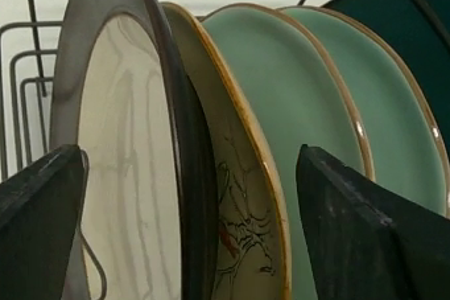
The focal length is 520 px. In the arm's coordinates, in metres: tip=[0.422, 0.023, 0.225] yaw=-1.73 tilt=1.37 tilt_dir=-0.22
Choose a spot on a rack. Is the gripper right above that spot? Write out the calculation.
Rack: pixel (23, 102)
Going straight down, the gripper lands at: (120, 246)
Error right in the picture ≈ -0.063 m
Error up in the picture ≈ 0.116 m
Picture right, in the arm's axes = (cos(yaw), sin(yaw)) = (cos(-1.73), sin(-1.73)) = (-0.159, -0.987)
Picture up, in the arm's axes = (-sin(yaw), cos(yaw)) = (0.987, -0.159)
Move = error right * picture right + error up * picture up = -0.063 * (-0.159, -0.987) + 0.116 * (0.987, -0.159) = (0.125, 0.044) m
Goal = tip + move = (0.422, 0.023) + (0.125, 0.044) = (0.547, 0.067) m
Length of the move = sqrt(0.125^2 + 0.044^2) = 0.133 m
Lined up (within 0.02 m)? 0.133 >= 0.02, so no
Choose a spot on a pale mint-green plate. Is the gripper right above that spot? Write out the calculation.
Pale mint-green plate: pixel (287, 75)
Going straight down, the gripper lands at: (120, 246)
Error right in the picture ≈ 0.063 m
Error up in the picture ≈ 0.067 m
Picture right, in the arm's axes = (cos(yaw), sin(yaw)) = (cos(-1.73), sin(-1.73)) = (-0.159, -0.987)
Picture up, in the arm's axes = (-sin(yaw), cos(yaw)) = (0.987, -0.159)
Move = error right * picture right + error up * picture up = 0.063 * (-0.159, -0.987) + 0.067 * (0.987, -0.159) = (0.056, -0.073) m
Goal = tip + move = (0.422, 0.023) + (0.056, -0.073) = (0.478, -0.050) m
Length of the move = sqrt(0.056^2 + (-0.073)^2) = 0.092 m
Lined up (within 0.02 m)? 0.092 >= 0.02, so no
